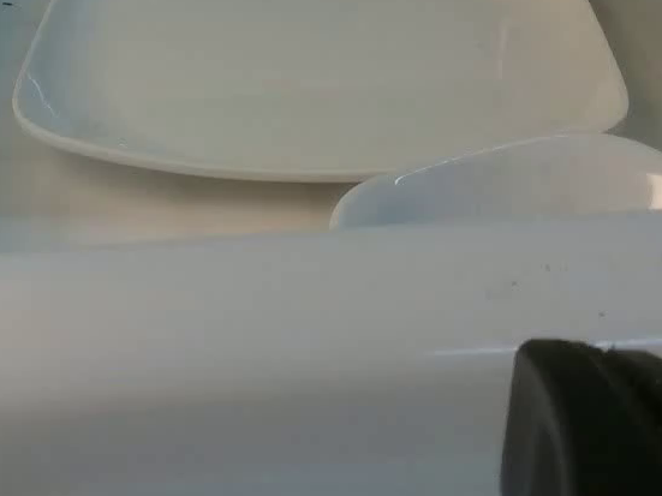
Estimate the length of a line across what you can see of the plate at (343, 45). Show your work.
True size ≈ 23.9 cm
Opposite edges: (30, 49), (603, 36)
Size in the image = √((603 - 30)² + (49 - 36)²) = 573 px
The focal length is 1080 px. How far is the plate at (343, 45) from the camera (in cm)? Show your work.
Depth = focal length · true size / size in the image = 1080 · 23.9 / 573 = 45.0 cm
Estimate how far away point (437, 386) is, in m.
0.142
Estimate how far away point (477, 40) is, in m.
0.465
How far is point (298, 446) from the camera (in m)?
0.147
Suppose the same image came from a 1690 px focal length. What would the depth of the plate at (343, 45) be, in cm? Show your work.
Depth = focal length · true size / size in the image = 1690 · 23.9 / 573 = 70.5 cm
